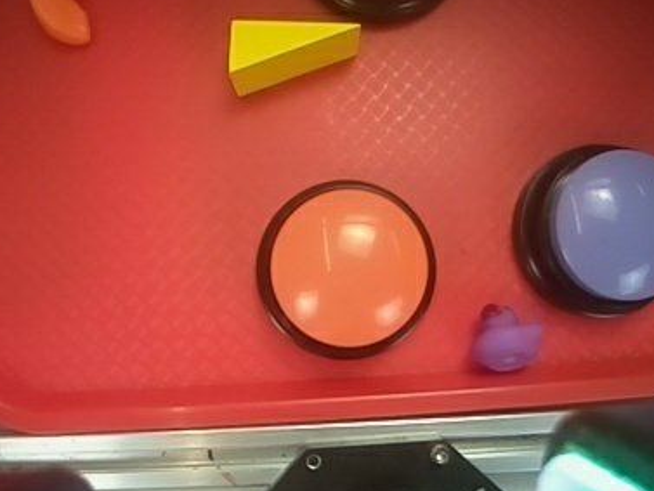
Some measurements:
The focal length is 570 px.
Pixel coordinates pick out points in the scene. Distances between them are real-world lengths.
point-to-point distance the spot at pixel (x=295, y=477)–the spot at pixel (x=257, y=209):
0.133 meters.
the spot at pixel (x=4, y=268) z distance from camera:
0.290 meters.
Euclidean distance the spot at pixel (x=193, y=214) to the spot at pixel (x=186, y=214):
0.004 meters.
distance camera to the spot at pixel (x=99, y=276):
0.290 meters.
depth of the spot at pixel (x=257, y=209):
0.294 meters.
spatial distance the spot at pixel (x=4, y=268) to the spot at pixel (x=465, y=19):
0.273 meters.
